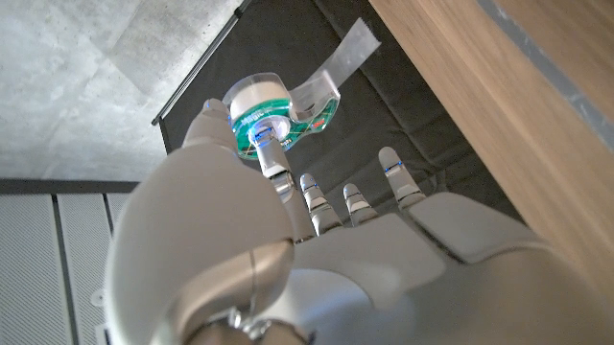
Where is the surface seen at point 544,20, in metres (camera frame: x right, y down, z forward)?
(0.198, -0.118, 0.175)

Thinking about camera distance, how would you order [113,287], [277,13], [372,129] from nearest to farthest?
[113,287]
[372,129]
[277,13]

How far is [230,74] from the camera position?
0.778 meters

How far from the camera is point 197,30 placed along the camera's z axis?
78.0cm

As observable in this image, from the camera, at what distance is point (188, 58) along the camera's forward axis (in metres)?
0.850

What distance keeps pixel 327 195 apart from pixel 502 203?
366 mm

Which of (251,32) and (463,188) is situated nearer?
(463,188)

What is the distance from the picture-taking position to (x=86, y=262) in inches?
40.57

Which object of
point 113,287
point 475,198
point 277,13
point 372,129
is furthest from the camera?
point 277,13

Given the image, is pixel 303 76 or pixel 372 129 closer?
pixel 372 129

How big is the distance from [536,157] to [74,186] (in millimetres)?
1711

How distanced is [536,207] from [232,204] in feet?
1.560

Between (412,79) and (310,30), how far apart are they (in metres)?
0.331

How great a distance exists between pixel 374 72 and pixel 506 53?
35.7cm

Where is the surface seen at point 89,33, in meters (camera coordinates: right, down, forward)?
(-0.655, -0.410, 0.657)

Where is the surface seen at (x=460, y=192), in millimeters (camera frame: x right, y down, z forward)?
(339, 28, 460)

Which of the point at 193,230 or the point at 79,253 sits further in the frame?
the point at 79,253

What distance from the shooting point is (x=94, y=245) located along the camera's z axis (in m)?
1.078

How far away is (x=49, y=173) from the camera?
3.318 ft

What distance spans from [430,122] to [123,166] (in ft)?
4.824

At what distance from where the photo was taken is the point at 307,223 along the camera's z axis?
0.119m

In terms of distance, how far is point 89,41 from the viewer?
0.675 metres

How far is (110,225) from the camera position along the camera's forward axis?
1.159 metres
